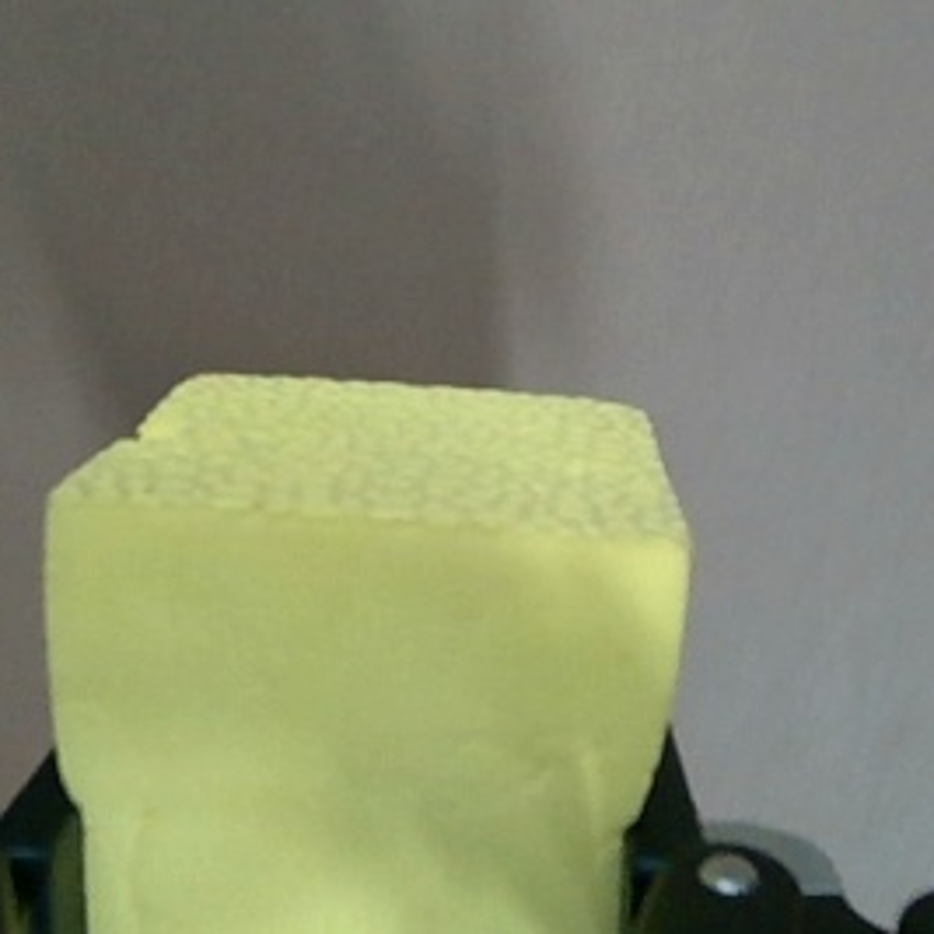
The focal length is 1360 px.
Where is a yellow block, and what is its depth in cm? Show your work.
Pixel: (369, 620)
Opposite edges: (57, 743), (659, 743)
Size in the image = 659 - 57 = 602 px
True size ~ 5.5 cm
Distance = focal length * true size / size in the image = 1360 * 5.5 / 602 = 12.4 cm
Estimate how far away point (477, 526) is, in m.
0.12
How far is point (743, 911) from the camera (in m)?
0.11
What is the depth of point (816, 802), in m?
0.24
